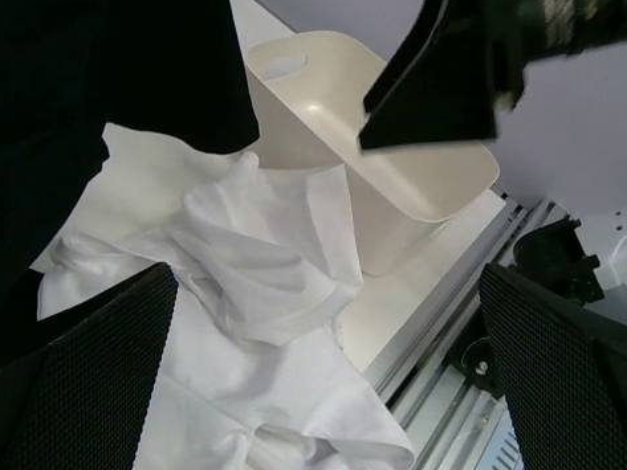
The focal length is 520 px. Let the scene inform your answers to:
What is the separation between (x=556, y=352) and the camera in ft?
0.33

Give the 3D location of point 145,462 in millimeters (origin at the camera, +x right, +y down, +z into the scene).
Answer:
(-122, 165, 385)

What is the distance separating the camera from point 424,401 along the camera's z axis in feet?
1.67

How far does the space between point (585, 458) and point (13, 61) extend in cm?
34.2

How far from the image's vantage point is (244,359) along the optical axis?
0.42 metres

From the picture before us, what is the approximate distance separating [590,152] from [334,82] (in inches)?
15.56

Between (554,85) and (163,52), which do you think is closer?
(163,52)

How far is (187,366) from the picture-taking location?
39.9 cm

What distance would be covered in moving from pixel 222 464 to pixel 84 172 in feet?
0.74

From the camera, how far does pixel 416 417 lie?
495mm

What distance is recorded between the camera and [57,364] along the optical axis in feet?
0.29

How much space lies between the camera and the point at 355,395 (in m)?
0.44

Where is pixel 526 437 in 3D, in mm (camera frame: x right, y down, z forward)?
(48, 45, 115)

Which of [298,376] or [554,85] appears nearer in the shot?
[298,376]

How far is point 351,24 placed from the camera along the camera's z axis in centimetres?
89.9

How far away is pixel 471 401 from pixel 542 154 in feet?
1.46

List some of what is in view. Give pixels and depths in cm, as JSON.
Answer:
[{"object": "shirt", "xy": [253, 287], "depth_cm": 42.2}]

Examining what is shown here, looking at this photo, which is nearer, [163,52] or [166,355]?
[163,52]
